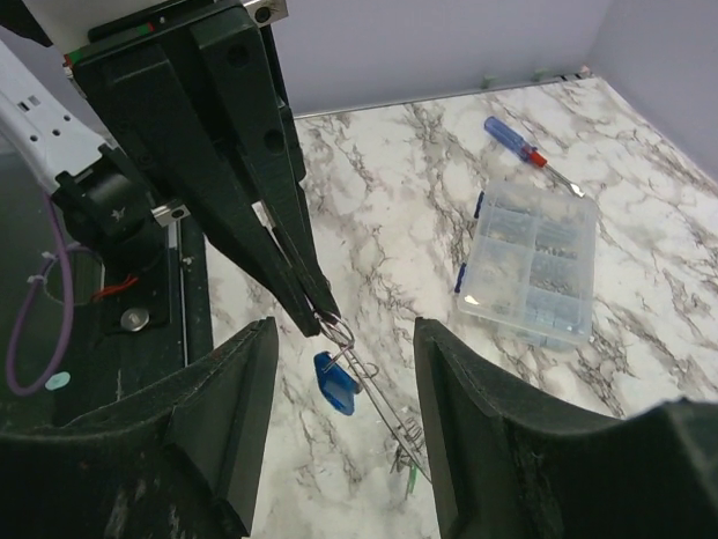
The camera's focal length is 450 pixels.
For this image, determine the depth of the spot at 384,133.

694 mm.

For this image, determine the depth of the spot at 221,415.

92 mm.

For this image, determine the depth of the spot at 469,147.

678 mm.

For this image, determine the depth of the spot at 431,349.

114 mm.

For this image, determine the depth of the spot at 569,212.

560 mm.

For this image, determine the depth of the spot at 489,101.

748 mm.

